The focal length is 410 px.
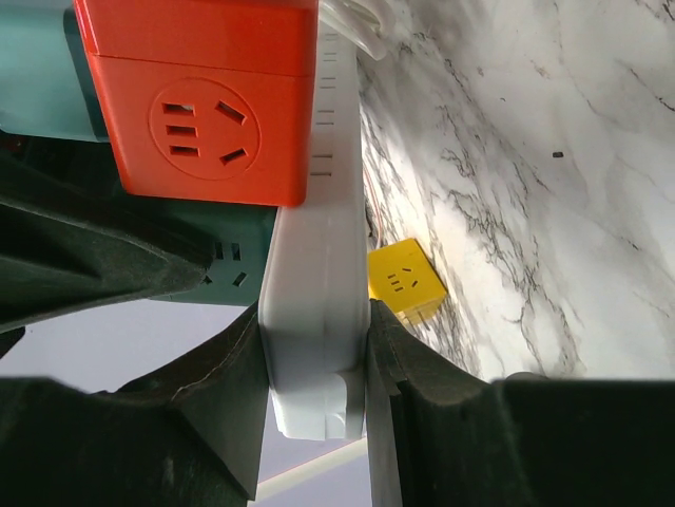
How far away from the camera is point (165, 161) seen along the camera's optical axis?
0.123 metres

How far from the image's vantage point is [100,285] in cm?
14.3

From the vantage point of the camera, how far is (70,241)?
13.3 centimetres

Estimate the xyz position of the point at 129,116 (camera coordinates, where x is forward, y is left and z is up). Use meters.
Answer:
(0.114, 0.059, 0.039)

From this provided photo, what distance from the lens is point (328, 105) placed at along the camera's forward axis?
19.3cm

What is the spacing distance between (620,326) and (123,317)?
71.2 cm

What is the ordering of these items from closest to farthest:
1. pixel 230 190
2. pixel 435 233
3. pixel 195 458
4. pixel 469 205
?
pixel 195 458 → pixel 230 190 → pixel 469 205 → pixel 435 233

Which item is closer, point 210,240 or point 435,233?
point 210,240

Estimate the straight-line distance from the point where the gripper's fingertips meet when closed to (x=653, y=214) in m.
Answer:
0.130

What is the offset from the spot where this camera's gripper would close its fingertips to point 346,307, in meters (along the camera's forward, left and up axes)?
(-0.038, -0.008, 0.006)

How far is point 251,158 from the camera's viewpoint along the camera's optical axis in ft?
0.405

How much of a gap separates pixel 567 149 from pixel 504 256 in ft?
0.275

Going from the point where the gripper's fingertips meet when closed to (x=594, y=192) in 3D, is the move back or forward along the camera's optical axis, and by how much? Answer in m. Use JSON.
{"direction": "forward", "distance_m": 0.026}

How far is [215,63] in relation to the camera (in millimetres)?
105

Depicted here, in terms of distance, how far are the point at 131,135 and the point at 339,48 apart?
16.4 cm

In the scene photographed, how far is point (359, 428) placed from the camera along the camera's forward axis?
0.445 feet

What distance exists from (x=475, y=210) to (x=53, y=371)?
0.714 meters

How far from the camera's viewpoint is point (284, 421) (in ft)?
0.452

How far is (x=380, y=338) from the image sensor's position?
0.344ft

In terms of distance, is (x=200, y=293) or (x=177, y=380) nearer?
(x=177, y=380)

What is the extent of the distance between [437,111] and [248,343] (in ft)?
0.703

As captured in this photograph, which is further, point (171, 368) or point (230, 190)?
point (230, 190)

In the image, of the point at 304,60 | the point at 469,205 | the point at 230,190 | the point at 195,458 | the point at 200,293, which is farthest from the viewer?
the point at 469,205

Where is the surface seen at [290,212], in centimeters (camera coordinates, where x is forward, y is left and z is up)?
(13.6, 1.6, 1.5)

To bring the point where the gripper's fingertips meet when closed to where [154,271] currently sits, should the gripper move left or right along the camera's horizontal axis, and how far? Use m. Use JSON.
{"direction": "left", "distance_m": 0.058}

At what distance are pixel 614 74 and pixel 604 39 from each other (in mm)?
13

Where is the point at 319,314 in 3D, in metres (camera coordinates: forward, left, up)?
(0.110, 0.006, -0.015)
